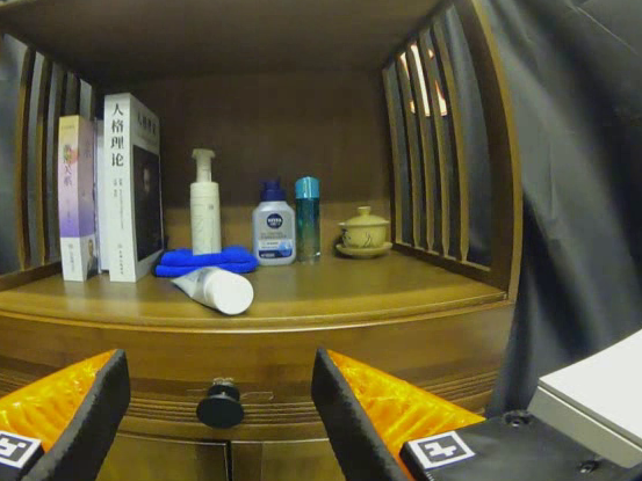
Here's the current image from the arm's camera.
**Question:** Please determine whether the spot at x=526, y=374 is closer to the camera than the spot at x=92, y=86. Return a boolean.
**Answer:** False

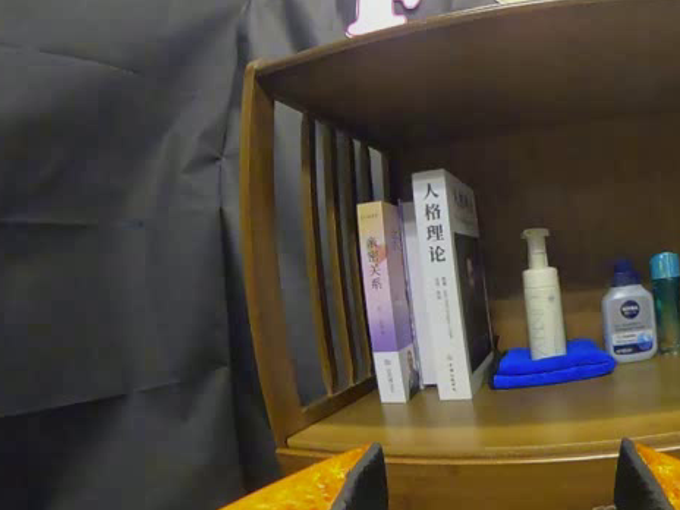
**Question:** Please determine whether the spot at x=264, y=214 is closer to the camera than the spot at x=321, y=334. Return a boolean.
**Answer:** True

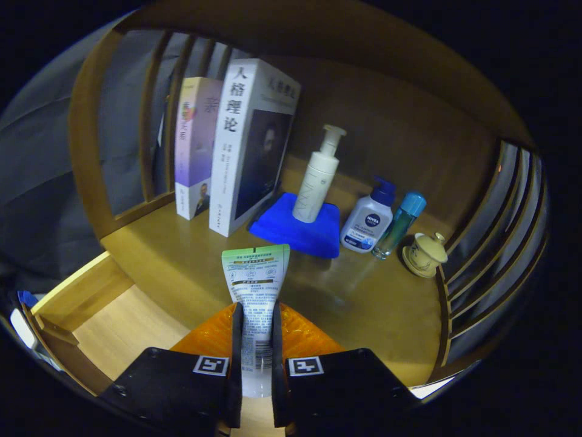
**Question:** Please determine whether the spot at x=204, y=184 is closer to the camera than the spot at x=285, y=84. Return a boolean.
**Answer:** False

